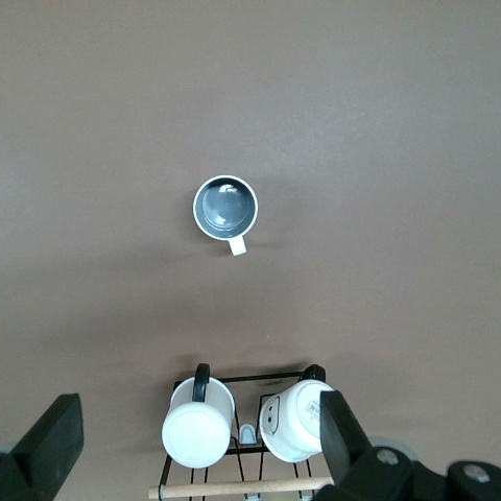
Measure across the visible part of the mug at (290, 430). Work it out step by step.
True span ≈ 11.2 cm
Edge pixels: (285, 461), (300, 378)
Apparent span = √((300 - 285)² + (461 - 378)²) = 84 px
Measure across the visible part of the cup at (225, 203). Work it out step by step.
True span ≈ 9.3 cm
Edge pixels: (216, 238), (234, 176)
Apparent span = √((234 - 216)² + (238 - 176)²) = 65 px
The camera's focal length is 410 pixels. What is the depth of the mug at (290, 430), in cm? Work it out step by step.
Depth = focal length · true span / apparent span = 410 · 11.2 / 84 = 54.7 cm
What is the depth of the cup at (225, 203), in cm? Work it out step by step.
Depth = focal length · true span / apparent span = 410 · 9.3 / 65 = 58.7 cm
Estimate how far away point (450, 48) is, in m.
0.56
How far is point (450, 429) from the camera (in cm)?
66.5
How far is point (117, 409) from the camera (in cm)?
67.7
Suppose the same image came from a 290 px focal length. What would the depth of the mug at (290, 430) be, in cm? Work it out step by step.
Depth = focal length · true span / apparent span = 290 · 11.2 / 84 = 38.7 cm
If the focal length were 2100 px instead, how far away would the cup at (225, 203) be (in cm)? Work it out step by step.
Depth = focal length · true span / apparent span = 2100 · 9.3 / 65 = 300.5 cm
